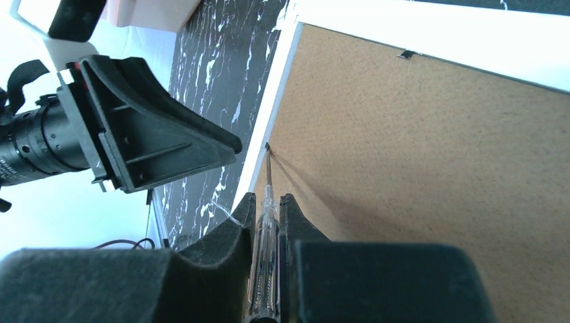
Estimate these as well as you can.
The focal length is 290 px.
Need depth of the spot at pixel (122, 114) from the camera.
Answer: 21.6 cm
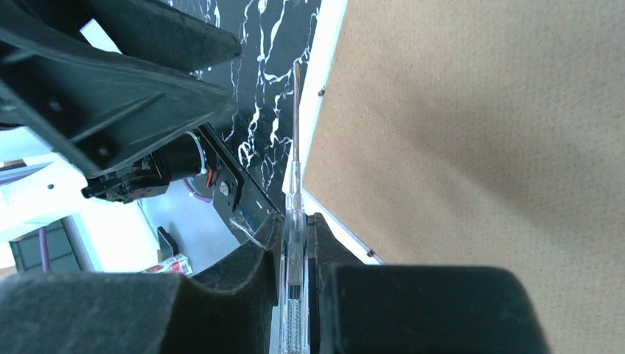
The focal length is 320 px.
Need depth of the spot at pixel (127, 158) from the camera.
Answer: 16.9 cm
